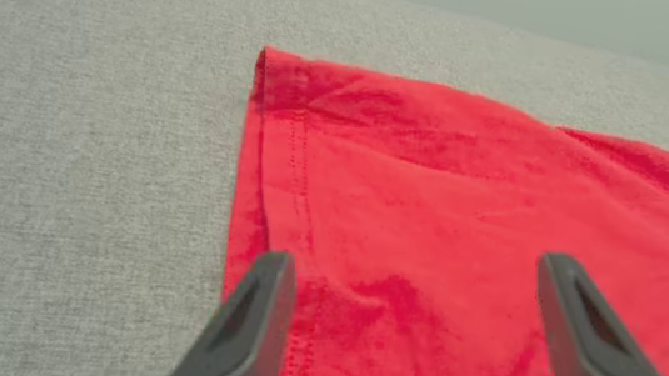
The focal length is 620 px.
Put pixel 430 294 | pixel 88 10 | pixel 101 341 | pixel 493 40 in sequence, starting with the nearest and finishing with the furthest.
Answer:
pixel 101 341, pixel 430 294, pixel 88 10, pixel 493 40

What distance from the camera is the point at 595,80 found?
0.386 m

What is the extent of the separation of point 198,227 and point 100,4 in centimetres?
14.7

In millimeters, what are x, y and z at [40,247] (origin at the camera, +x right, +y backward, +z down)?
(-86, -188, 18)

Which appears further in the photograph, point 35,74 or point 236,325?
point 35,74

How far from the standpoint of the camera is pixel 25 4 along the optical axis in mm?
284

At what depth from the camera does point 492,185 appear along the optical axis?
252 millimetres

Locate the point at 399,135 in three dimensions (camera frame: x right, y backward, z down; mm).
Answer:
(28, -253, -21)

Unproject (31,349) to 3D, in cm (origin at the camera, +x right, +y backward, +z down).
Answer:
(-8.0, -16.6, 4.3)

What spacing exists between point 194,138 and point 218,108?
0.072 ft

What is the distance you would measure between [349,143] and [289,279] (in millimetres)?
150

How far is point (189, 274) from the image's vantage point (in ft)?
0.630

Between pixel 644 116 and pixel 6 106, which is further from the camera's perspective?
pixel 644 116

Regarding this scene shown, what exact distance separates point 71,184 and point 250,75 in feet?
0.324

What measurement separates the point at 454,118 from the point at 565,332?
0.601 ft

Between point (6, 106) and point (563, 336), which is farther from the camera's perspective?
point (6, 106)

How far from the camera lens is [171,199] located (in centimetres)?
21.2

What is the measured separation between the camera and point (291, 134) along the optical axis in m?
0.244

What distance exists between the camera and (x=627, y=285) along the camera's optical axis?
0.229 meters

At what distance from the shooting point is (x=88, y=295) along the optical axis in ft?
0.591

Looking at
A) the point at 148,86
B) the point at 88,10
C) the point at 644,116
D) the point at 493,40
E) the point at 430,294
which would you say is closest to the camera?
the point at 430,294

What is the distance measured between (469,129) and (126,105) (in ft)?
0.451

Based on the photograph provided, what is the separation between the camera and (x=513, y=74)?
0.354m
